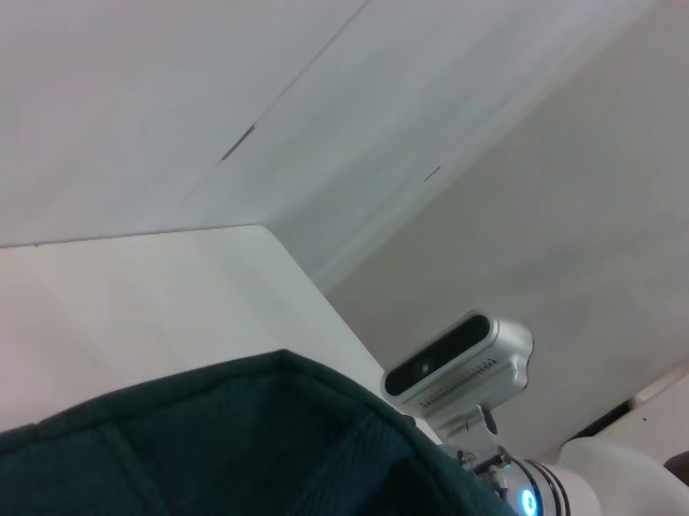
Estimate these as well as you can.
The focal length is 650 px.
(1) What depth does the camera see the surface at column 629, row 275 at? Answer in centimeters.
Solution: Close to 146.6 centimeters.
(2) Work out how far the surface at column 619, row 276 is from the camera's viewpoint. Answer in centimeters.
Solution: Somewhere near 147.2 centimeters.
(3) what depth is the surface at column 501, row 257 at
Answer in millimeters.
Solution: The camera is 1536 millimeters from the surface at column 501, row 257.
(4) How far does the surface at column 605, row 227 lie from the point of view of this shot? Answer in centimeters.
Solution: It's 145.6 centimeters away.
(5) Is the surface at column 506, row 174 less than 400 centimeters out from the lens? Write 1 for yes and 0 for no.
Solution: 1
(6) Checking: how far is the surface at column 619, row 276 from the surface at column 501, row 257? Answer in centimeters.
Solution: Estimated: 25.7 centimeters.
